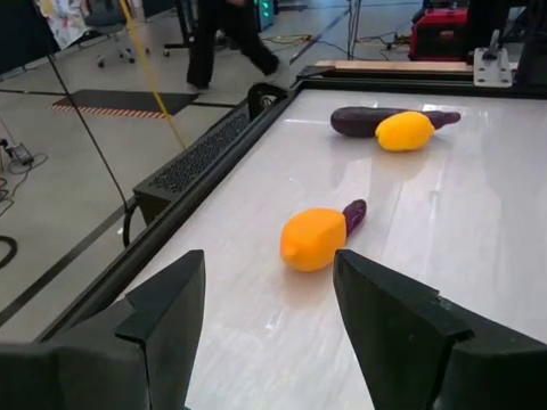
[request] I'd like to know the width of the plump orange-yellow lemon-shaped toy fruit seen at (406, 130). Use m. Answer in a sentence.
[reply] That'd be about 0.049 meters.
